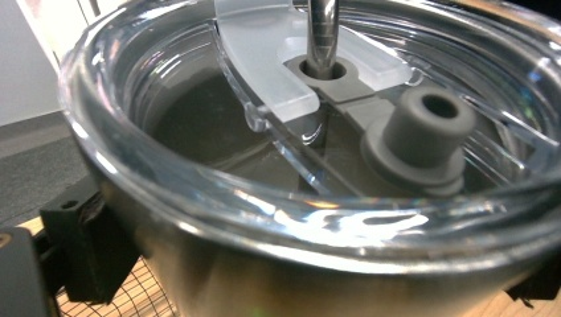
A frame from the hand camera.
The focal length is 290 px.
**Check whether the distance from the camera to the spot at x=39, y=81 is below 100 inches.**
Yep.

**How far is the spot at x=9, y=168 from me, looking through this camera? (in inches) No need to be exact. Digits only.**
51

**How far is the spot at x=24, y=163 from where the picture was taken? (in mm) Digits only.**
1325

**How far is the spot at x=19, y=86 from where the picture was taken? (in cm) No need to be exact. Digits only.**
137

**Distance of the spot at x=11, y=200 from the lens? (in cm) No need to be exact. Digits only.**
117

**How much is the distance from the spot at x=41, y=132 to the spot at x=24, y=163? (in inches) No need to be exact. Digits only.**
9

